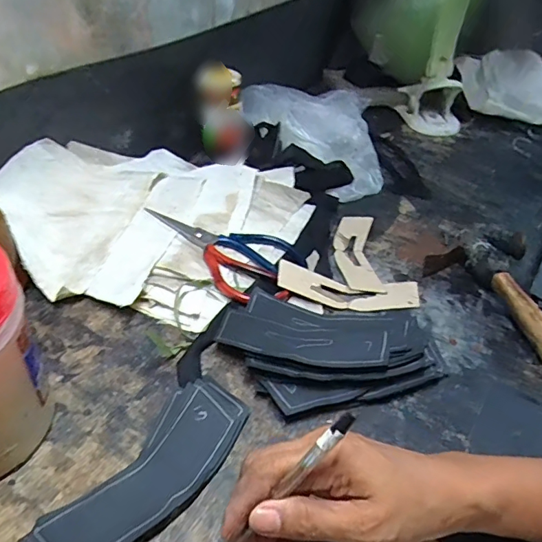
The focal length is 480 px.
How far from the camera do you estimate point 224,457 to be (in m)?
0.347

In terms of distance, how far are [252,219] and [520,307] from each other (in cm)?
30.1

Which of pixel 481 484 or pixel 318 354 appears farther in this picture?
pixel 318 354

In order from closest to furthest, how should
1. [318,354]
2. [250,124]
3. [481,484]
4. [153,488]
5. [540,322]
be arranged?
[481,484], [153,488], [318,354], [540,322], [250,124]

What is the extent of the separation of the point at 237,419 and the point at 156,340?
0.116m

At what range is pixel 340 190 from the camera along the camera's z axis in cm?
61.1

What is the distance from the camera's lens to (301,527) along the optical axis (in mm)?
242

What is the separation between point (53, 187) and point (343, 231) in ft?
1.120

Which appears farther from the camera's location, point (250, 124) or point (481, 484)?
point (250, 124)

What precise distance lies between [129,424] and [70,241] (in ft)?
0.754

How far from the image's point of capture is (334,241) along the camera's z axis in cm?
55.4

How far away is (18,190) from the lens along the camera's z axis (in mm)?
519

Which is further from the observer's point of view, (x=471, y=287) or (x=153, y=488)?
(x=471, y=287)

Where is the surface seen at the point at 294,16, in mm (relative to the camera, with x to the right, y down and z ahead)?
(41, -436, 816)

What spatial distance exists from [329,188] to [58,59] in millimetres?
339

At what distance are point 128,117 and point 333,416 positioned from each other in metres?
0.460

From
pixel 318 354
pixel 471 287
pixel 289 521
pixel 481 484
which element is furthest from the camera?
pixel 471 287

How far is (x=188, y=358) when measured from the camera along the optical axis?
1.367 feet

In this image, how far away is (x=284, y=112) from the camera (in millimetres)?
666

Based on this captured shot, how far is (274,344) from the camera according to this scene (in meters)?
0.401

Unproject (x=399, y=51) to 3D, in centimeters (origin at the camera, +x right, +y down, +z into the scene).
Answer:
(24.2, -41.4, 89.9)

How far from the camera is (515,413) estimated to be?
15.14 inches

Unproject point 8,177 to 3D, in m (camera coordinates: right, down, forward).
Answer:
(-0.282, -0.100, 0.510)
